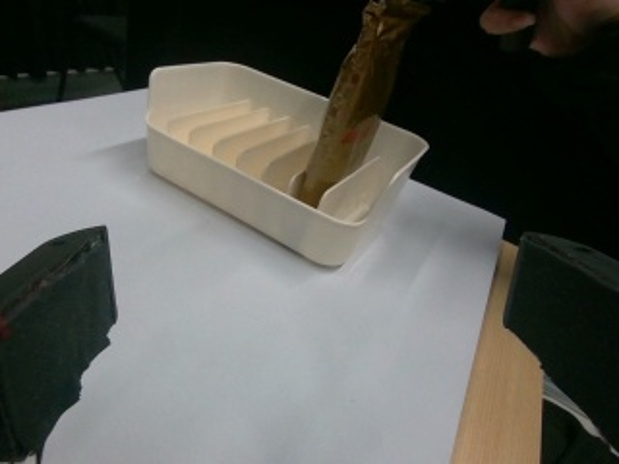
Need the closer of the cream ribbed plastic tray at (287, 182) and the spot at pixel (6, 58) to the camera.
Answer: The cream ribbed plastic tray at (287, 182) is nearer the lens.
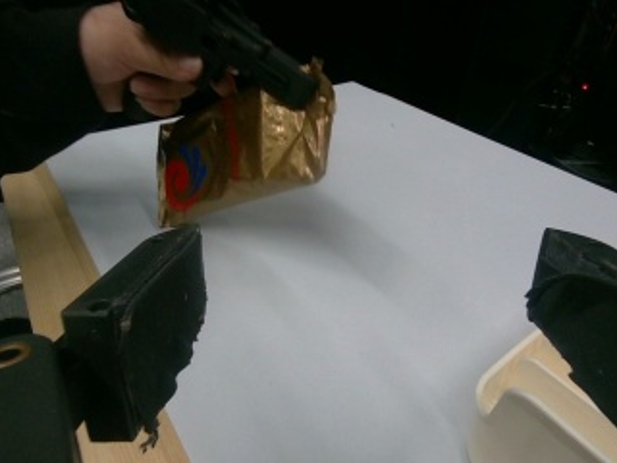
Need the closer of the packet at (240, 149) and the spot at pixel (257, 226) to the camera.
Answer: The packet at (240, 149) is nearer the lens.
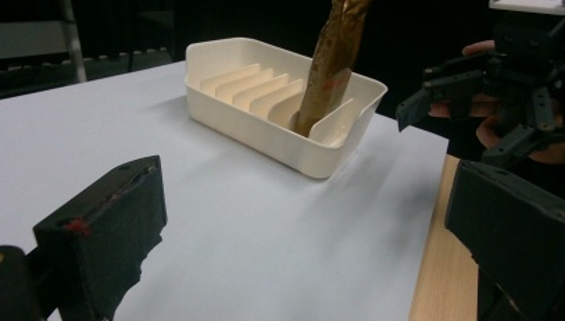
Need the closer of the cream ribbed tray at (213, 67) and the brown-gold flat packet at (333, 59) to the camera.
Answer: The brown-gold flat packet is nearer the lens.
